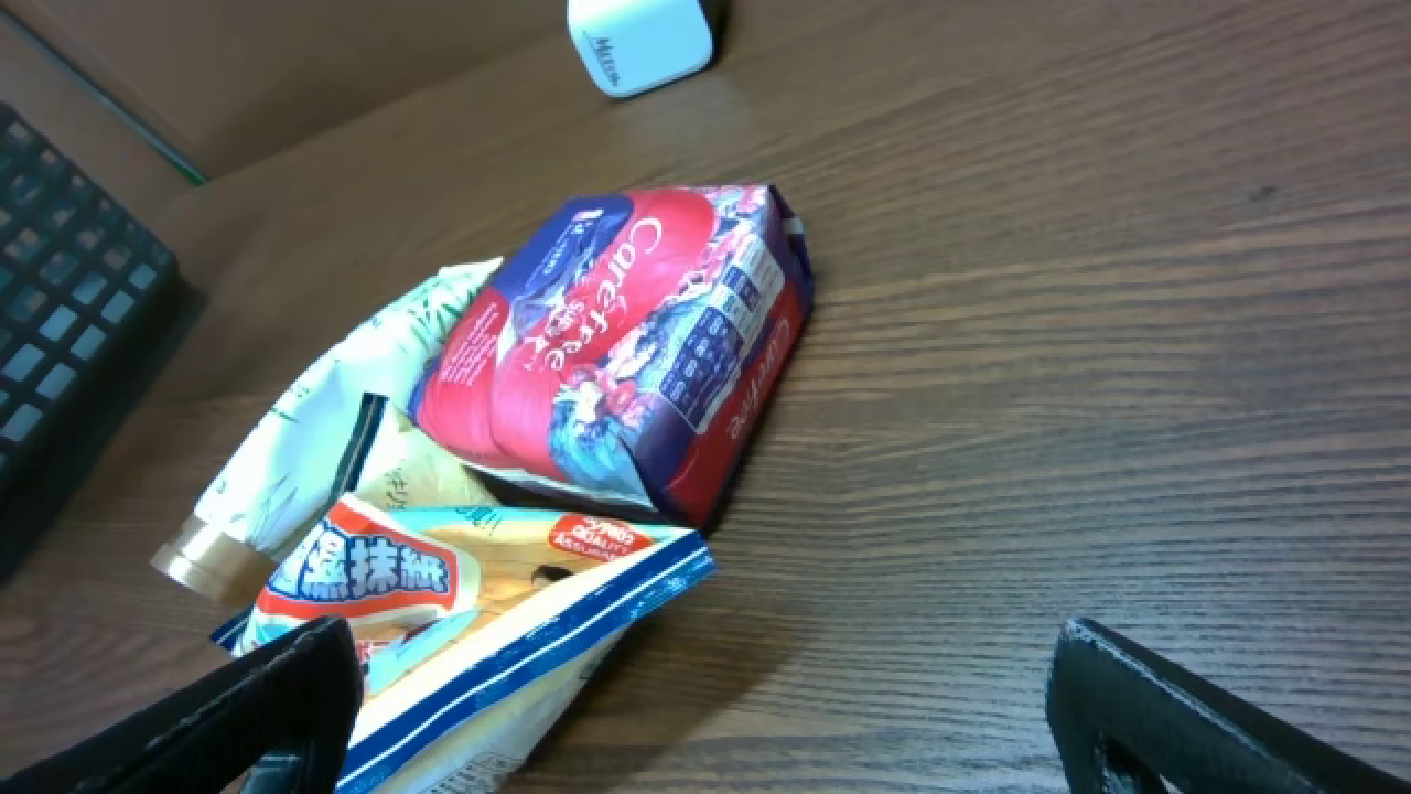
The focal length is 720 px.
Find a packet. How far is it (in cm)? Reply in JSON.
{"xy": [600, 378], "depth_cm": 23.5}
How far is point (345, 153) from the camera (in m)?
0.714
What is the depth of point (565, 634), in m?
0.181
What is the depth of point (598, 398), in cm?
23.1
